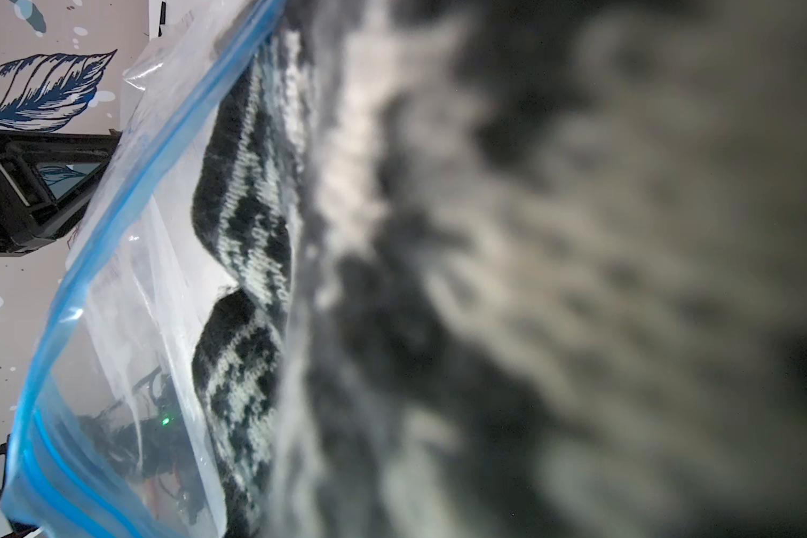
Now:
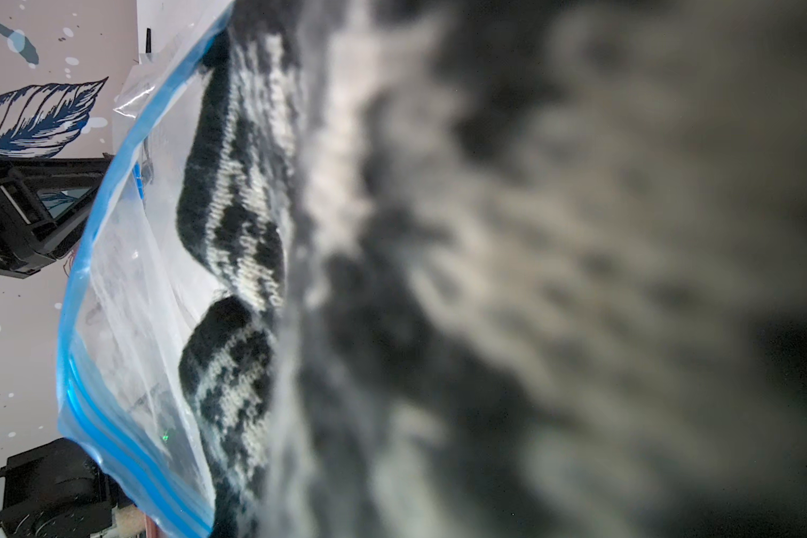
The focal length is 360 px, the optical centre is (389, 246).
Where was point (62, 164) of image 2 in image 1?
[66, 140]
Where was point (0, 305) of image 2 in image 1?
[2, 279]
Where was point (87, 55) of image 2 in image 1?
[96, 26]
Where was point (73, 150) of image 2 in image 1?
[79, 124]
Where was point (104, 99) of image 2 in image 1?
[113, 72]
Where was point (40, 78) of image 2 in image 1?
[47, 47]
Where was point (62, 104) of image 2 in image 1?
[69, 75]
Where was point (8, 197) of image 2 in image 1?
[5, 175]
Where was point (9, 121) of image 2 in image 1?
[15, 91]
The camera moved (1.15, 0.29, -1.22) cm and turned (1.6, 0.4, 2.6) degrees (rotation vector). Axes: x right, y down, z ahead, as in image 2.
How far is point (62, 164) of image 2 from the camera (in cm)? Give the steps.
Same point in image 1: (66, 140)
Lens distortion: small
Without the rotation = (66, 140) rotated by (-1.6, -0.4, -2.6) degrees = (60, 165)
Parallax in x = 60 - 62 = -2 px, too small to triangulate
Estimated depth: about 26.3 cm
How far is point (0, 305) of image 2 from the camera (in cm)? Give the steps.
Same point in image 1: (2, 279)
Lens distortion: small
Without the rotation = (2, 279) rotated by (-1.6, -0.4, -2.6) degrees = (-3, 307)
Parallax in x = -3 - 0 = -3 px, too small to triangulate
Estimated depth: about 55.8 cm
